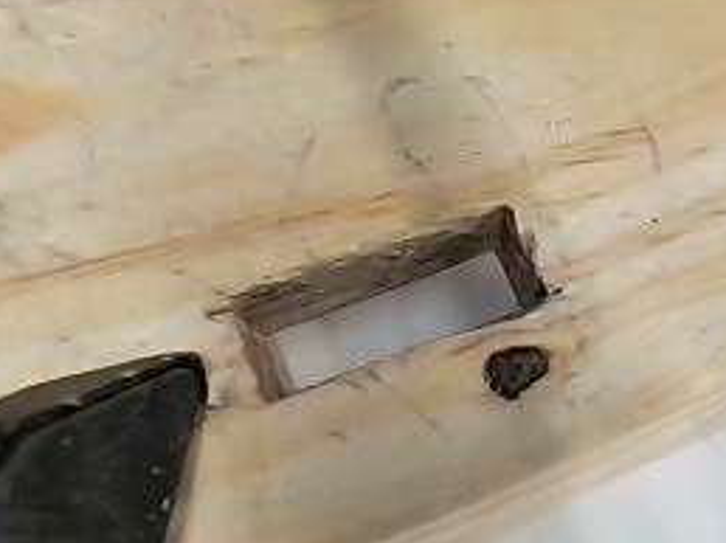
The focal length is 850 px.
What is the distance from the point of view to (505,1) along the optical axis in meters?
0.139

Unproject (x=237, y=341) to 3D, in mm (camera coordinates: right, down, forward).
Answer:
(-16, 9, 113)

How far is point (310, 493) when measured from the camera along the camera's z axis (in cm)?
10.7

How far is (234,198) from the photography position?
123 mm

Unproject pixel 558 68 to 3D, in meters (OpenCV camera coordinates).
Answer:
(0.030, -0.031, 0.133)

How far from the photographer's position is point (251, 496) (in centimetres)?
10.7

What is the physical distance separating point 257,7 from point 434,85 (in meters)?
0.029

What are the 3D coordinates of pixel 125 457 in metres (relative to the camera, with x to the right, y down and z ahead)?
(-0.023, 0.018, 0.086)

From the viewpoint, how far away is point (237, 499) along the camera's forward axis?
0.106 meters

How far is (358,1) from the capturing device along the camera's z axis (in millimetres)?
138

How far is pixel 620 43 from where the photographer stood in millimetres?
135

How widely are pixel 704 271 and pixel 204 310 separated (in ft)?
0.227

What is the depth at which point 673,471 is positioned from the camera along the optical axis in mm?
111

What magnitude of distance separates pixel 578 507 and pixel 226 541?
0.046 meters

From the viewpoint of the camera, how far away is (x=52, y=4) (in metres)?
0.136

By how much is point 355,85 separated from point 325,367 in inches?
1.71

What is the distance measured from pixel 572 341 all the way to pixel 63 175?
0.236 feet
